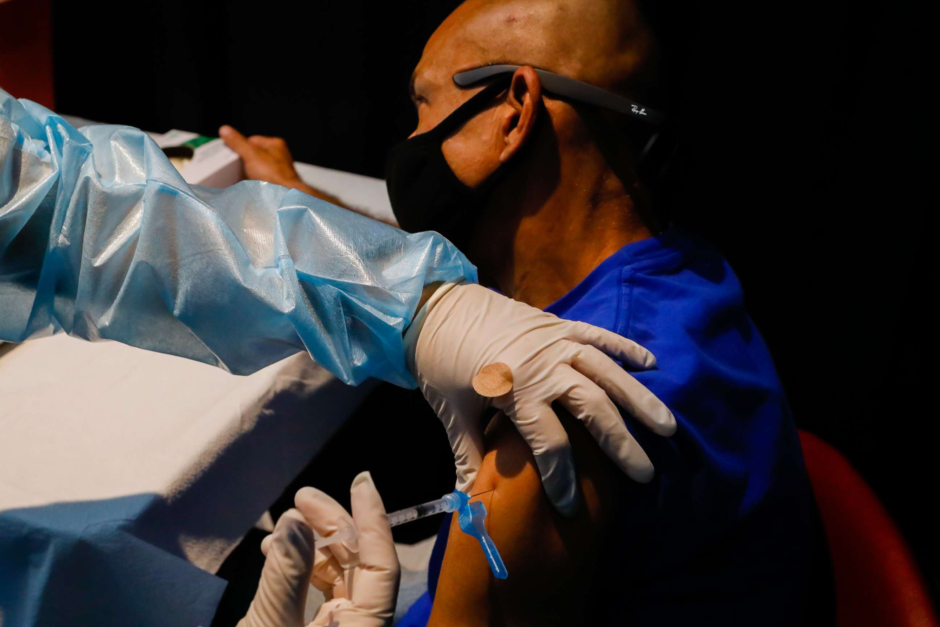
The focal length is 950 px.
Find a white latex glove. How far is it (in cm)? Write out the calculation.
Location: (533, 379)
Opposite edges: (409, 328), (672, 433)
Size in the image = √((672 − 409)² + (433 − 328)²) = 283 px
True size ≈ 15.8 cm
Distance = focal length × true size ÷ size in the image = 950 × 15.8 ÷ 283 = 53.0 cm
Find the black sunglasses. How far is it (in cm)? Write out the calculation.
Location: (567, 91)
Opposite edges: (454, 74), (663, 114)
Size in the image = √((663 − 454)² + (114 − 74)²) = 213 px
True size ≈ 13.8 cm
Distance = focal length × true size ÷ size in the image = 950 × 13.8 ÷ 213 = 61.5 cm
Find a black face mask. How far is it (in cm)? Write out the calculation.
Location: (436, 177)
Opposite edges: (415, 232), (500, 78)
Size in the image = √((500 − 415)² + (232 − 78)²) = 176 px
True size ≈ 12.2 cm
Distance = focal length × true size ÷ size in the image = 950 × 12.2 ÷ 176 = 65.9 cm
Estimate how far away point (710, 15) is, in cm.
89.3
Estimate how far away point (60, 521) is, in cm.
60.1
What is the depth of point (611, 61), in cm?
61.9
